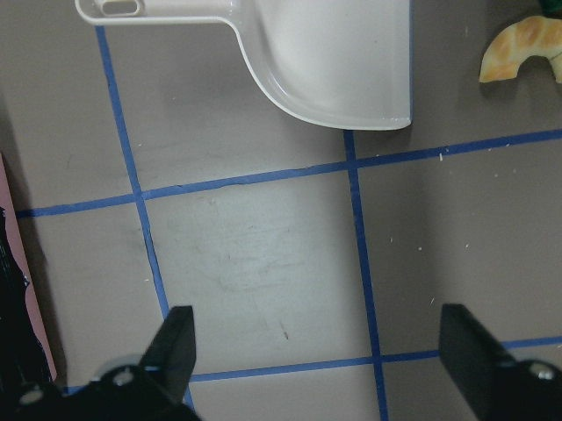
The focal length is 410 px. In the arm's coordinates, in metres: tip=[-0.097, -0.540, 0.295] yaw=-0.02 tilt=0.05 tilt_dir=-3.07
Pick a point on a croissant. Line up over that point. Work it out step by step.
Croissant: pixel (536, 35)
Going straight down, the gripper lands at: (319, 188)
Offset right in the picture ≈ 0.197 m
Offset up in the picture ≈ 0.145 m
Picture right, in the arm's axes = (cos(yaw), sin(yaw)) = (cos(-0.02), sin(-0.02)) = (1.000, -0.020)
Picture up, in the arm's axes = (-sin(yaw), cos(yaw)) = (0.020, 1.000)
Move = offset right × picture right + offset up × picture up = 0.197 × (1.000, -0.020) + 0.145 × (0.020, 1.000) = (0.200, 0.141) m
Target = tip + move = (-0.097, -0.540) + (0.200, 0.141) = (0.103, -0.399) m
Distance to move = √(0.200² + 0.141²) = 0.245 m
Lined up to begin with (within 0.02 m)? 0.245 ≥ 0.02, so no
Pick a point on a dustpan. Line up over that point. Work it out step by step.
Dustpan: pixel (328, 60)
Going straight down, the gripper lands at: (319, 188)
Offset right in the picture ≈ 0.009 m
Offset up in the picture ≈ 0.130 m
Picture right, in the arm's axes = (cos(yaw), sin(yaw)) = (cos(-0.02), sin(-0.02)) = (1.000, -0.020)
Picture up, in the arm's axes = (-sin(yaw), cos(yaw)) = (0.020, 1.000)
Move = offset right × picture right + offset up × picture up = 0.009 × (1.000, -0.020) + 0.130 × (0.020, 1.000) = (0.012, 0.130) m
Target = tip + move = (-0.097, -0.540) + (0.012, 0.130) = (-0.085, -0.410) m
Distance to move = √(0.012² + 0.130²) = 0.131 m
Lined up to begin with (within 0.02 m)? 0.131 ≥ 0.02, so no
